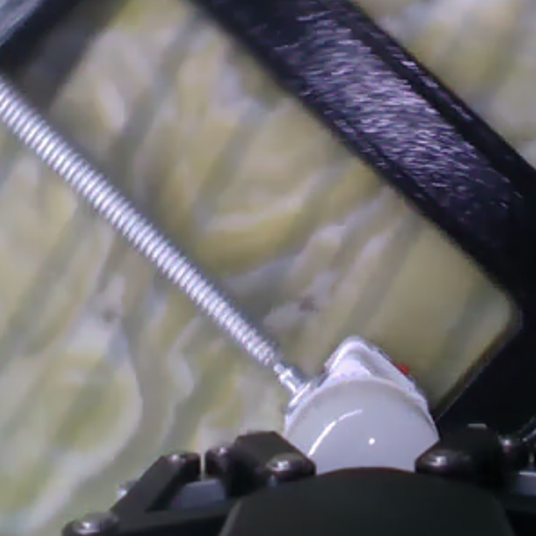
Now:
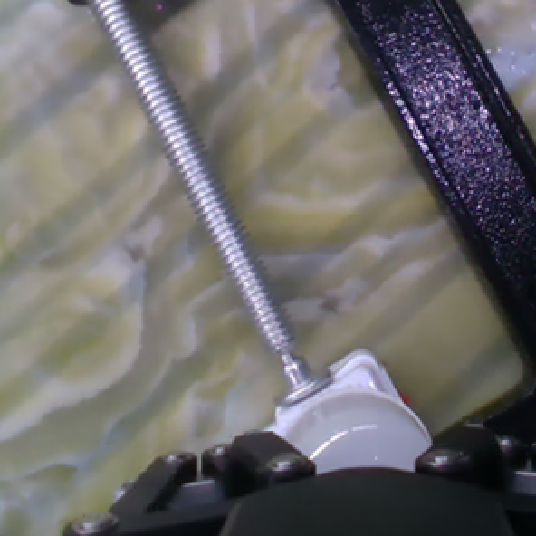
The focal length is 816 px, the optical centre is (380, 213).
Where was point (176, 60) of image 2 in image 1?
[80, 124]
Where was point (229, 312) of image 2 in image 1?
[214, 342]
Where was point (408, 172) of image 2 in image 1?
[339, 155]
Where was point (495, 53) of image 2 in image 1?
[379, 13]
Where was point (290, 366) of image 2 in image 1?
[284, 374]
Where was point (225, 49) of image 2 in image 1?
[126, 99]
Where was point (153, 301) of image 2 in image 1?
[139, 355]
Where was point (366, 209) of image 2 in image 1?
[309, 202]
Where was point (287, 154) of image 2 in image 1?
[217, 176]
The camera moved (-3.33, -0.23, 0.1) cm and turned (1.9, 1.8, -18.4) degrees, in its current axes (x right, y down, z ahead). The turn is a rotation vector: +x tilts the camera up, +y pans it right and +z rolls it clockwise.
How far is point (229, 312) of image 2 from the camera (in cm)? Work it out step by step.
In image 1: (214, 342)
Lens distortion: small
Without the rotation = (214, 342) rotated by (-1.9, -1.8, 18.4) degrees = (150, 307)
Shift in x = 150 - 229 = -79 px
Pixels from centre = 150 - 380 = -230 px
Depth = (focal length · move right - pixels from centre · move ahead) / shift = (816 · (-3.33) - (-230) · 0.1) / (-79) = (-2717.28 - (-23)) / (-79) = -2694.28 / (-79) = 34.1 cm
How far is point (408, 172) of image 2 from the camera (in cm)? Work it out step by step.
In image 1: (339, 155)
Lens distortion: small
Without the rotation = (339, 155) rotated by (-1.9, -1.8, 18.4) degrees = (330, 168)
Shift in x = 330 - 408 = -78 px
Pixels from centre = 330 - 380 = -50 px
Depth = (focal length · move right - pixels from centre · move ahead) / shift = (816 · (-3.33) - (-50) · 0.1) / (-78) = (-2717.28 - (-5)) / (-78) = -2712.28 / (-78) = 34.8 cm
